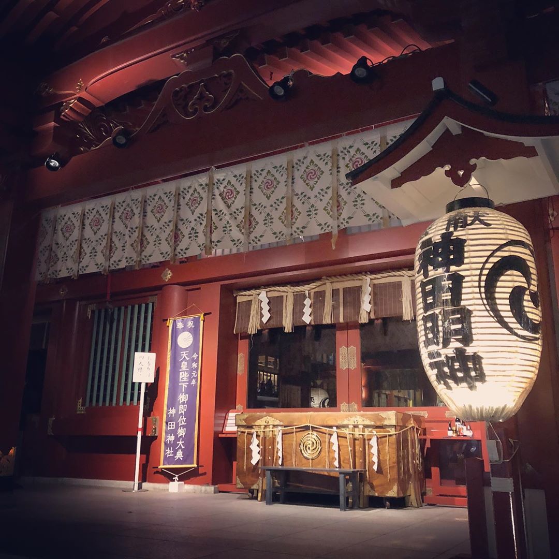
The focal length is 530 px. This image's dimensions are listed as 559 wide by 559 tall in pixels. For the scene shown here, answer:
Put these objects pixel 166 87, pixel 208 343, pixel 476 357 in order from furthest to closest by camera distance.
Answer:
pixel 208 343, pixel 166 87, pixel 476 357

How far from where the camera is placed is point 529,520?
10.2 ft

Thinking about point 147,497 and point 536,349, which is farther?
point 147,497

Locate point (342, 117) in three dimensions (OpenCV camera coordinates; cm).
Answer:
(53, -136, 442)

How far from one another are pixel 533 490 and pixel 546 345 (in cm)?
87

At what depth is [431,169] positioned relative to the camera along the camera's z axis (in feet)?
10.8

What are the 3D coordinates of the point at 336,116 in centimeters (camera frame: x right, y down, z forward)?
(48, -137, 444)

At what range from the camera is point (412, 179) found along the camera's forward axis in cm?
334

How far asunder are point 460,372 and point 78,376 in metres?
7.46

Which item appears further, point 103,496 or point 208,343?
point 208,343

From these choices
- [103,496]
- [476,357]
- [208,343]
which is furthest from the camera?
[208,343]

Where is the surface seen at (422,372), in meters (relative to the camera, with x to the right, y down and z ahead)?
(1.82, 1.18, 6.72)

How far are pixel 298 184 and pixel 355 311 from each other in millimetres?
2517

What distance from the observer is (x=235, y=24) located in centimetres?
482

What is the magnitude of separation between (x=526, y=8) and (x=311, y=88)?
5.70ft

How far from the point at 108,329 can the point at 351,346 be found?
4.23 m

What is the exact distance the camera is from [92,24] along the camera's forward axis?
5.77 meters

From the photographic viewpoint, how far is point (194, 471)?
7.43 meters

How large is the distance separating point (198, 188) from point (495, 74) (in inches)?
130

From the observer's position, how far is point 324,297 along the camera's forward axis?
7371 mm

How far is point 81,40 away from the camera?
584 centimetres

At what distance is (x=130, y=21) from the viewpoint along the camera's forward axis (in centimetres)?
560

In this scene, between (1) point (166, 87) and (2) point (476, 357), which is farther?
(1) point (166, 87)
